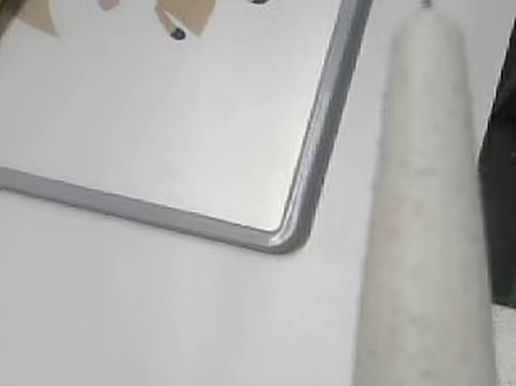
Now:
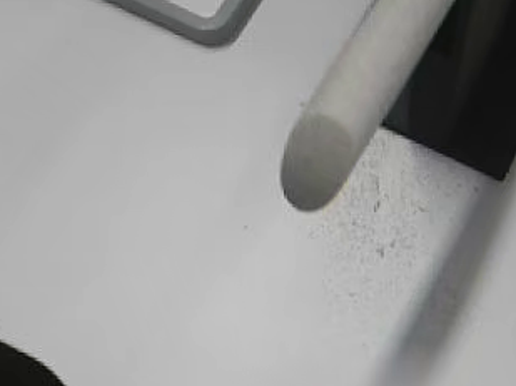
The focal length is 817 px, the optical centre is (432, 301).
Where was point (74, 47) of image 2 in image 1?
[148, 294]
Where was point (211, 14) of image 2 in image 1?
[273, 227]
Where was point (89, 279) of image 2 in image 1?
out of view
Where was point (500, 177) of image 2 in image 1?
out of view
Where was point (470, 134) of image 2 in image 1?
out of view
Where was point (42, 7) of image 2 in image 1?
[103, 256]
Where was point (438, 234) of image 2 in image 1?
out of view
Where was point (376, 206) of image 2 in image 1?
out of view
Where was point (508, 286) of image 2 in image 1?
out of view
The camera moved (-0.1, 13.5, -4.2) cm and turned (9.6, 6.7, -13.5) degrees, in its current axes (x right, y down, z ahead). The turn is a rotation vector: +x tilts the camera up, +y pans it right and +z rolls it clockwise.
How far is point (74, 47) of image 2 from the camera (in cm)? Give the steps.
Same point in image 1: (148, 294)
Lens distortion: small
With the camera's turn undone = (148, 294) rotated by (-9.6, -6.7, 13.5) degrees = (28, 352)
Parallax in y = 352 - 47 = 305 px
Pixels from centre = 352 - 301 = 51 px
Depth = (focal length × move down - pixels from centre × move ahead) / parallax = (817 × 13.5 - 51 × (-4.2)) / 305 = (11029.5 - (-214.2)) / 305 = 11243.7 / 305 = 36.9 cm
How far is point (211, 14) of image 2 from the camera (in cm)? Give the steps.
Same point in image 1: (273, 227)
Lens distortion: small
With the camera's turn undone = (273, 227) rotated by (-9.6, -6.7, 13.5) degrees = (179, 316)
Parallax in y = 316 - 14 = 302 px
Pixels from centre = 316 - 301 = 15 px
Depth = (focal length × move down - pixels from centre × move ahead) / parallax = (817 × 13.5 - 15 × (-4.2)) / 302 = (11029.5 - (-63)) / 302 = 11092.5 / 302 = 36.7 cm
